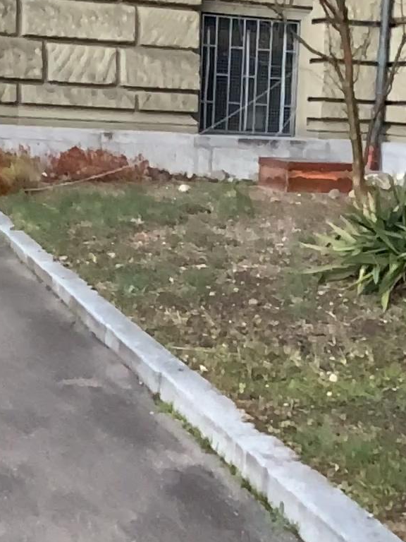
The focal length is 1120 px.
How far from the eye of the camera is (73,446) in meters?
4.08

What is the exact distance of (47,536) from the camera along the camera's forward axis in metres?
3.30

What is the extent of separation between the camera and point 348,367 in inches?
187

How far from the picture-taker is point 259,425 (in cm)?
406
